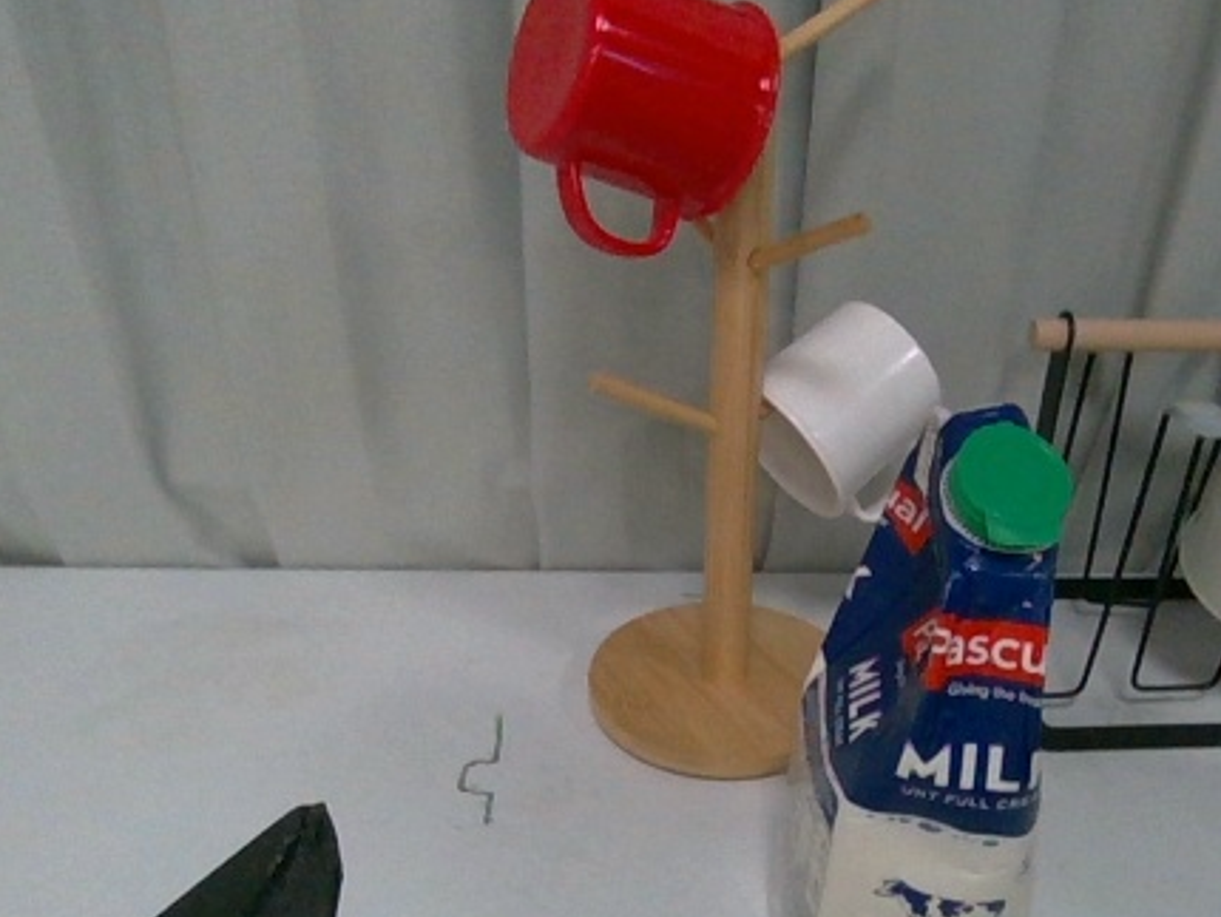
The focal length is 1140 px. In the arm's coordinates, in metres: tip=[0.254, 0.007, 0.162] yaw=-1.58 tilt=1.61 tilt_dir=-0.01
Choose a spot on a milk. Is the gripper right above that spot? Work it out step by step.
Milk: pixel (924, 793)
Spot straight below the gripper: below the picture
Offset right in the picture ≈ 0.062 m
Offset up in the picture ≈ 0.161 m
Picture right, in the arm's axes = (cos(yaw), sin(yaw)) = (cos(-1.58), sin(-1.58)) = (-0.009, -1.000)
Picture up, in the arm's axes = (-sin(yaw), cos(yaw)) = (1.000, -0.009)
Move = offset right × picture right + offset up × picture up = 0.062 × (-0.009, -1.000) + 0.161 × (1.000, -0.009) = (0.160, -0.063) m
Target = tip + move = (0.254, 0.007) + (0.160, -0.063) = (0.414, -0.056) m
Length of the move = √(0.160² + (-0.063)²) = 0.172 m
Lined up (within 0.02 m)? 0.172 ≥ 0.02, so no
